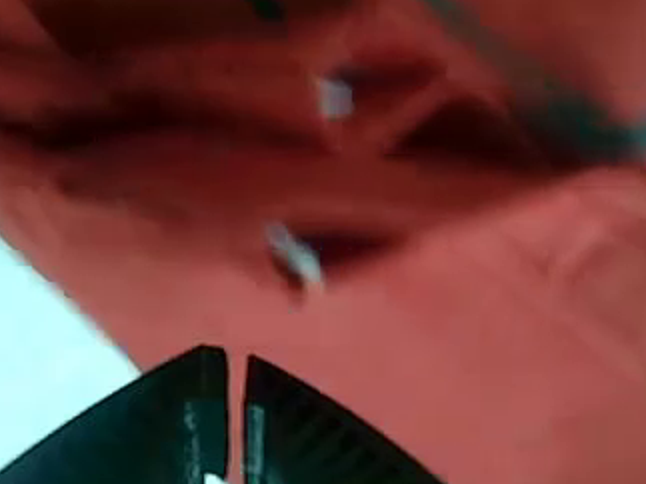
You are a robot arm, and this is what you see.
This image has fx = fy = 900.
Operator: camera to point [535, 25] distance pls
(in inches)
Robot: 5.4
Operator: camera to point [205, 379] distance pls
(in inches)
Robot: 4.9
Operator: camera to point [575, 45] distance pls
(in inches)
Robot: 5.4
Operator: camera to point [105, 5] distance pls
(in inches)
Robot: 5.3
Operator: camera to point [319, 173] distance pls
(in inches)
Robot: 5.4
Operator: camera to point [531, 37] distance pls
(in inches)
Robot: 5.4
